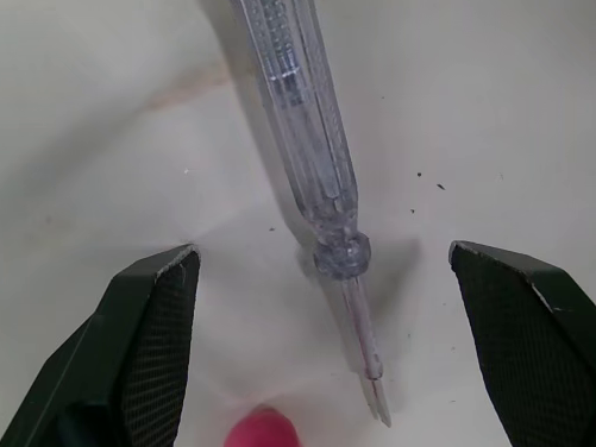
Distance between the spot at (108, 300) and the spot at (311, 335) please
Measure in inches.
about 2.2 inches
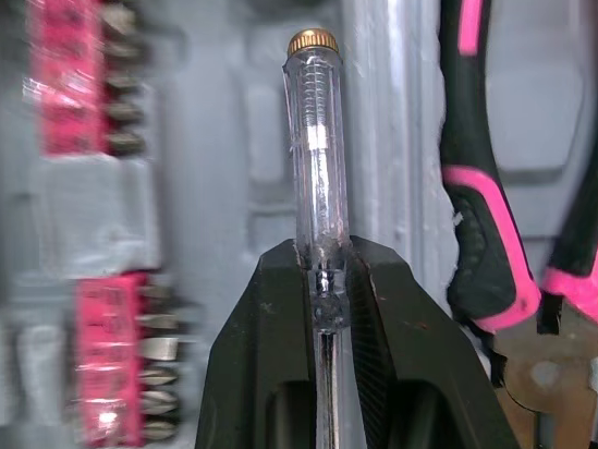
Distance between the spot at (531, 95) and the spot at (267, 330) please
Measure in inches.
about 3.7 inches
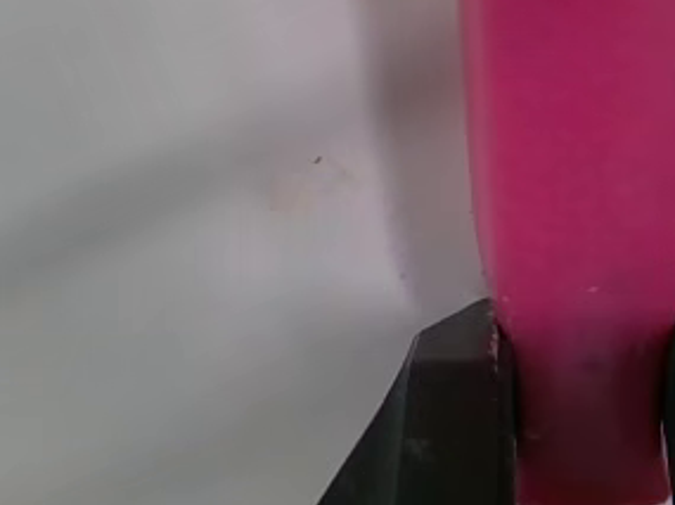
Distance between the screwdriver handle at (581, 36) and the spot at (86, 240) please
Measure in inches.
about 2.1 inches
